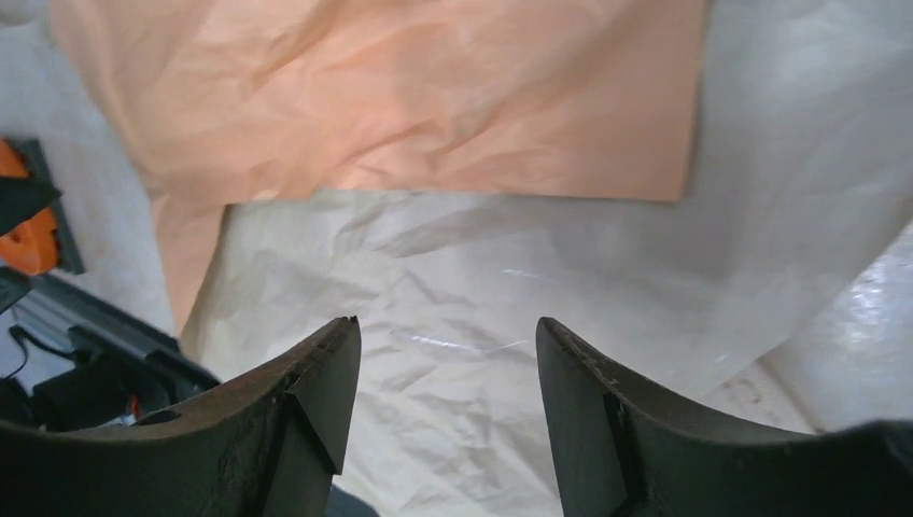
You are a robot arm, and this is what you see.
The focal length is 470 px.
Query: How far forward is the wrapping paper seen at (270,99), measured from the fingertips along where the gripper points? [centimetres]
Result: 11.6 centimetres along the approach axis.
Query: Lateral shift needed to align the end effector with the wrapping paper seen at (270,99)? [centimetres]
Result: 8.2 centimetres to the left to line up with the wrapping paper seen at (270,99).
